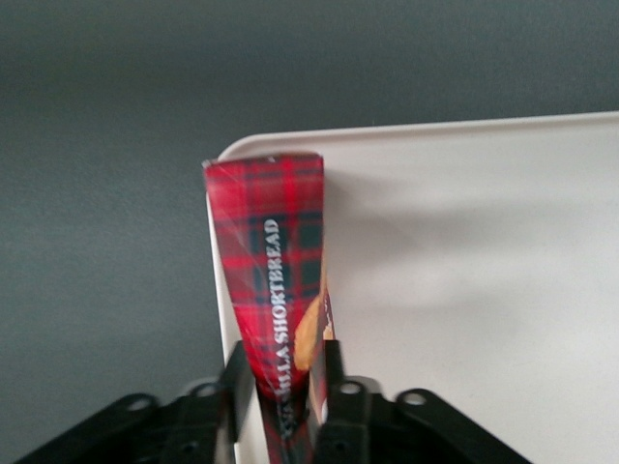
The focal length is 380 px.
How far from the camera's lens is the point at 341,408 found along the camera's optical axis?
0.345 ft

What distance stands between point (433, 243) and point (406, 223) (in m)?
0.021

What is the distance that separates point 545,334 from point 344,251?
14.5 cm

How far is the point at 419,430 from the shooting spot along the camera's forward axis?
0.097m

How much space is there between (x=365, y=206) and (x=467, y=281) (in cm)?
8.1

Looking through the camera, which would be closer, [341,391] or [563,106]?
[341,391]

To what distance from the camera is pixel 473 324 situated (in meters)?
0.239

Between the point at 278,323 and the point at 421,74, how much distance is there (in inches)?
7.08

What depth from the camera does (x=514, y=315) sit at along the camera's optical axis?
24.0 cm

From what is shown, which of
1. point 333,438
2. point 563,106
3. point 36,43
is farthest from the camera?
point 563,106

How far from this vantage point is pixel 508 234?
235 mm

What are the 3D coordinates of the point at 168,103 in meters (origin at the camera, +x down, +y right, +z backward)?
(-0.077, -0.083, -0.216)

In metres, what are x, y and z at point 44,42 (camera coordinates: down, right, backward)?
(-0.109, -0.150, -0.209)

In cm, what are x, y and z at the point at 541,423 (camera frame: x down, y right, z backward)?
(12.5, 15.3, -24.9)

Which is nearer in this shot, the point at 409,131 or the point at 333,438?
the point at 333,438

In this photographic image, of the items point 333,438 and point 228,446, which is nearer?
point 333,438

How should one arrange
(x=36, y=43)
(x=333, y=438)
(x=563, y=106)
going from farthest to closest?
1. (x=563, y=106)
2. (x=36, y=43)
3. (x=333, y=438)

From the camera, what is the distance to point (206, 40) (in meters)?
0.215

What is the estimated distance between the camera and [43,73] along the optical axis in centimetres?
21.0

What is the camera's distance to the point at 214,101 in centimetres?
21.8

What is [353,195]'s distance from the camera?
0.740 feet

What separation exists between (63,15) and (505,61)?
0.846 feet

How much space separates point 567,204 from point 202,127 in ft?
0.757
